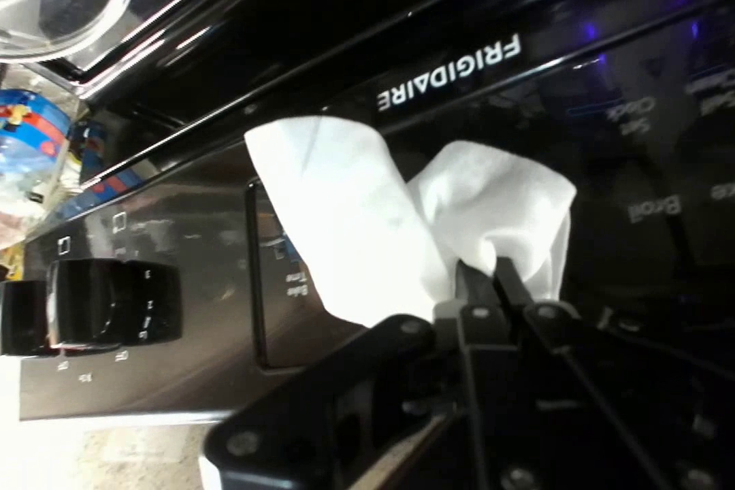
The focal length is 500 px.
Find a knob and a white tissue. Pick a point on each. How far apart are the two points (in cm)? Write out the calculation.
Knob: pixel (112, 297), depth ~ 28.4 cm
White tissue: pixel (384, 232), depth ~ 17.0 cm
Offset in the image plane ~ 16.2 cm
Depth offset = 28.4 - 17.0 = 11.4 cm
Total distance = sqrt(offset in the image plane**2 + depth offset**2) = sqrt(16.2**2 + 11.4**2) = 19.8 cm
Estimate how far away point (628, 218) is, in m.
0.156
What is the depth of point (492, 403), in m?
0.087
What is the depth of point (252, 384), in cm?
23.9
